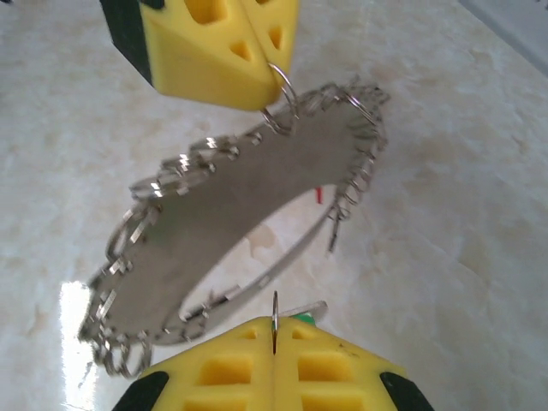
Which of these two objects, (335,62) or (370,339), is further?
(335,62)

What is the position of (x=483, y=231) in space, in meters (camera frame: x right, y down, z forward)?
(0.198, 0.021, 0.316)

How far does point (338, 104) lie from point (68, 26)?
20.61 inches

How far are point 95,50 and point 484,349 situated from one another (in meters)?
0.550

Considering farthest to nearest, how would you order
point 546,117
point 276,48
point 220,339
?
point 546,117 > point 276,48 > point 220,339

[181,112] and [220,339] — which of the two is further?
[181,112]

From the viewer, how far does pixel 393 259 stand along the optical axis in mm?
301

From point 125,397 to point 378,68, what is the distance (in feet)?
1.531

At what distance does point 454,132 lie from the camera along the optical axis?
0.381 metres

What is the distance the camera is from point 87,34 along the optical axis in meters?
0.466

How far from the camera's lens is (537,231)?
12.47 inches

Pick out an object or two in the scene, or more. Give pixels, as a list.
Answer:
- thin split ring (275,310)
- keyring (170,248)

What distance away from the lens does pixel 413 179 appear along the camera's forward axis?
346mm

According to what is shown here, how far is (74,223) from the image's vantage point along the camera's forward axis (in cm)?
31.4

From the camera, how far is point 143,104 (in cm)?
39.6

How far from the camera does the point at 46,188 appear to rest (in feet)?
1.093

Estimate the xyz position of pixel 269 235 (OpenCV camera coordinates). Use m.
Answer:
(-0.005, 0.024, 0.311)

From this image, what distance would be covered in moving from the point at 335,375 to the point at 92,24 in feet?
1.893
